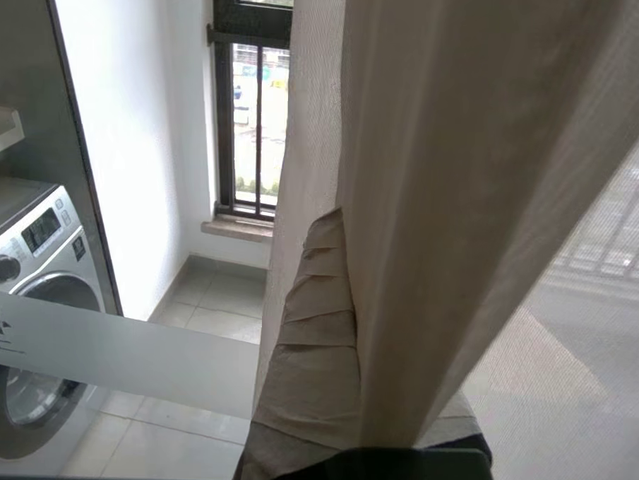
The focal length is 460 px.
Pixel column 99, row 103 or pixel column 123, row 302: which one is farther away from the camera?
Pixel column 123, row 302.
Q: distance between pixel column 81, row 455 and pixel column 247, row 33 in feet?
Roughly 5.0 feet.
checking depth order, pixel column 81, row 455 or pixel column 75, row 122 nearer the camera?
Pixel column 75, row 122.
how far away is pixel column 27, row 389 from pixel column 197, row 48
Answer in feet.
Roughly 4.0 feet.
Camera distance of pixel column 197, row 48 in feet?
Roughly 5.3 feet.
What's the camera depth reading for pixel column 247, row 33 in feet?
Roughly 5.5 feet.
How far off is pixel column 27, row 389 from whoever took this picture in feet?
Roughly 3.7 feet.
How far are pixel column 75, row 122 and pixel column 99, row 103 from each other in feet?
Roughly 0.4 feet.
